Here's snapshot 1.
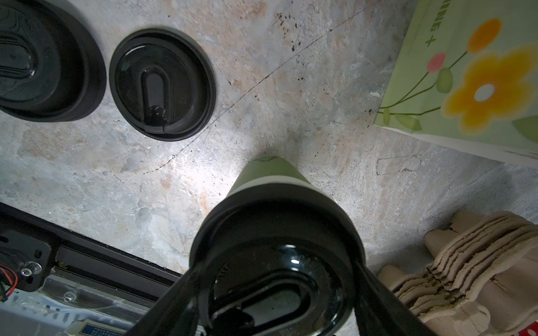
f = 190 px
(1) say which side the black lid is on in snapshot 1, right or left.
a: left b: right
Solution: a
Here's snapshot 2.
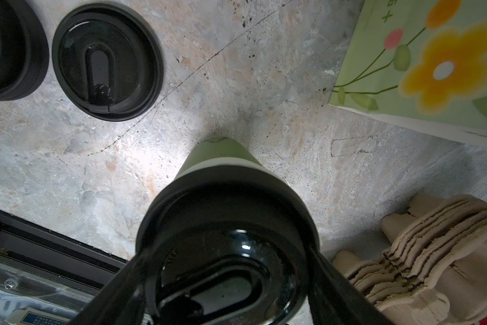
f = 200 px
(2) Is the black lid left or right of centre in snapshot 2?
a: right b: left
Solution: b
